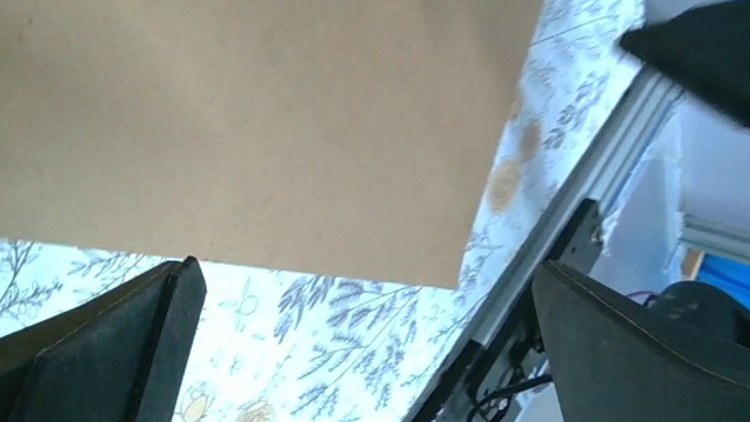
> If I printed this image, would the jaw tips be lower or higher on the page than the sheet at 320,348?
Higher.
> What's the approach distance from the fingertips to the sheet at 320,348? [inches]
Approx. 2.0 inches.
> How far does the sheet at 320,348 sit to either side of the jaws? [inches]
1.0 inches left.
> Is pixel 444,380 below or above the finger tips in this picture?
Below.
